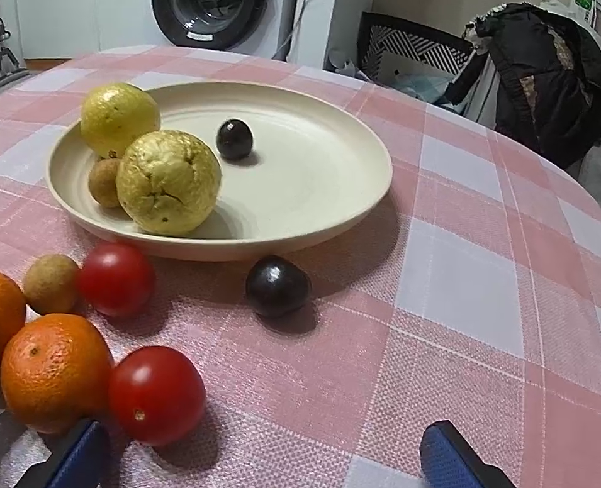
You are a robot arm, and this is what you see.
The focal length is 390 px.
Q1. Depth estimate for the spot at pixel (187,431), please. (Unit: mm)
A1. About 101 mm from the camera.

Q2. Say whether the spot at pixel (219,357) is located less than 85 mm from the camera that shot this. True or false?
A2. false

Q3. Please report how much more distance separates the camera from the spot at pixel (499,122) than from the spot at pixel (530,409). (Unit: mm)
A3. Around 1148 mm deeper.

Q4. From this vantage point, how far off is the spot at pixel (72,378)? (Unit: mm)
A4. About 89 mm from the camera.

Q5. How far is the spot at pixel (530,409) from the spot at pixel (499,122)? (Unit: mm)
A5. Roughly 1432 mm in a straight line.

